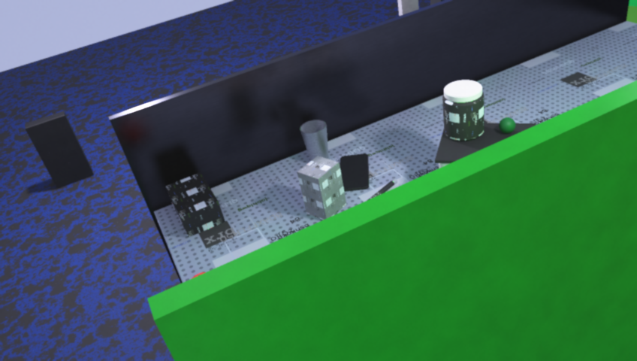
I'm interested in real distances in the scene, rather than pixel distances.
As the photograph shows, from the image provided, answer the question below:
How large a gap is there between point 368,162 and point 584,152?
1.044m

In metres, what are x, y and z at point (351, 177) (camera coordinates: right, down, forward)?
(0.085, -0.009, 1.408)

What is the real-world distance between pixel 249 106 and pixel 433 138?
0.501m

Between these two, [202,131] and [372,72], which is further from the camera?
[372,72]

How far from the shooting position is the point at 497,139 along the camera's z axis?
1199mm

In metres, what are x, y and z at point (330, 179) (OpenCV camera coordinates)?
(0.026, -0.003, 1.255)

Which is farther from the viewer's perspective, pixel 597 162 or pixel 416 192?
pixel 597 162

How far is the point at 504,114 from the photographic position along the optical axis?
154.4cm

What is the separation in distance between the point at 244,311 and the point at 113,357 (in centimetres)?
177.5

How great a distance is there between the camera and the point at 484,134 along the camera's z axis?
4.010ft

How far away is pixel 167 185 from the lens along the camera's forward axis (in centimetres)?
142.0

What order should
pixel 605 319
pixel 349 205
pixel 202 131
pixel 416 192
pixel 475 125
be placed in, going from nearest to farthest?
1. pixel 416 192
2. pixel 605 319
3. pixel 475 125
4. pixel 349 205
5. pixel 202 131

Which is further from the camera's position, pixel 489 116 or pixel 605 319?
pixel 489 116

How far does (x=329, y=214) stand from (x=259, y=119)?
35.4cm

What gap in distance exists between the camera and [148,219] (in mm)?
2548

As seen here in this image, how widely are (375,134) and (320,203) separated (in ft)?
1.277

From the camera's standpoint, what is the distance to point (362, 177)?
1.397 metres

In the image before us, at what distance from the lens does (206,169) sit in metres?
1.472

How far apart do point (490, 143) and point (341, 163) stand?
0.417 metres

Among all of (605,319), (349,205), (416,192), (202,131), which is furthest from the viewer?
(202,131)

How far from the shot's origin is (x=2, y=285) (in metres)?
2.332

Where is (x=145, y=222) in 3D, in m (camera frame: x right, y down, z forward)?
(-0.792, 0.191, 2.532)

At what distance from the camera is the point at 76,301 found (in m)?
2.171
